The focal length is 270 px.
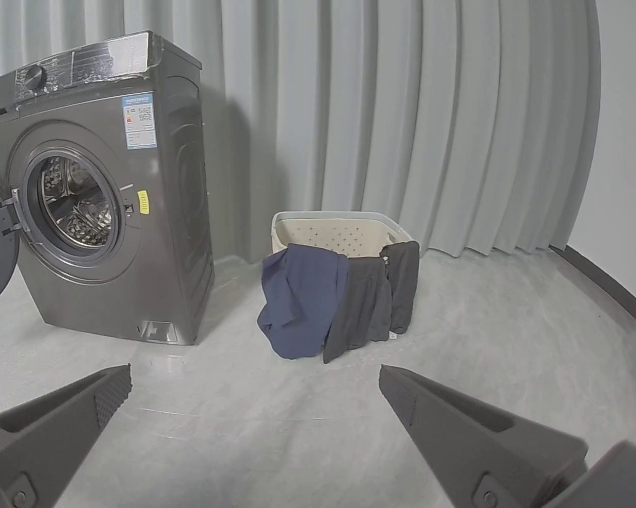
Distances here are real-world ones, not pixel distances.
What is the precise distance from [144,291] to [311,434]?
1.831ft

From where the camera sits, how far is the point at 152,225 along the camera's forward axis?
529 mm

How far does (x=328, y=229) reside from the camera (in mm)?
912

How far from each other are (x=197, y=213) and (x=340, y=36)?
0.86 metres

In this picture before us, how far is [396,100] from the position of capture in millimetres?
999

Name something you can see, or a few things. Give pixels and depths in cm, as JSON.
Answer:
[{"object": "basket", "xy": [341, 231], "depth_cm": 92.7}]

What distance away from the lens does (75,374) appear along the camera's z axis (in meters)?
0.55

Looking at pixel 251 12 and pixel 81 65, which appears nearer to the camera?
pixel 81 65

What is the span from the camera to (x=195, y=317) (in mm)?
765

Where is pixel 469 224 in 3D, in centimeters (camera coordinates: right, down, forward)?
(77.1, -13.8, 132.5)

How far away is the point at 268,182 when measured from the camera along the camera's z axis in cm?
109.0

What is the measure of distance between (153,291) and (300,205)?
69.9 cm

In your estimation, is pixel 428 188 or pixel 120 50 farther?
pixel 428 188

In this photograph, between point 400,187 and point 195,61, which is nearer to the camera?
point 195,61

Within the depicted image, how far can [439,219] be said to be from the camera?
1.39 metres

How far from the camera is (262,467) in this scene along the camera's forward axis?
1.638 ft

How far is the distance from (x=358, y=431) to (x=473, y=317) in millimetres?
689

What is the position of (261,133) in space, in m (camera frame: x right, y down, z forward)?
(-0.203, -0.466, 0.959)
